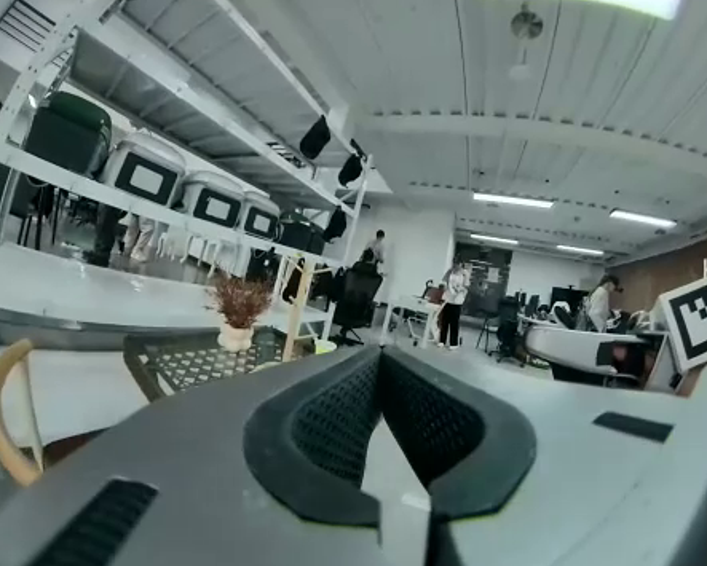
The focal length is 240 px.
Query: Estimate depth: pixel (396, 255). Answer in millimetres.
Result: 4511 millimetres
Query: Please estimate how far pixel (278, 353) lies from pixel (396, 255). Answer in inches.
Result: 153 inches
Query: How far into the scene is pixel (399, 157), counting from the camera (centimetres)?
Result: 323 centimetres
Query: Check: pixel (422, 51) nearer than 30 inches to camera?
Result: Nope
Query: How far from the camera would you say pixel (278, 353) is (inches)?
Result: 34 inches
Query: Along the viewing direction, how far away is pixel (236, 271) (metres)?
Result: 3.82 metres
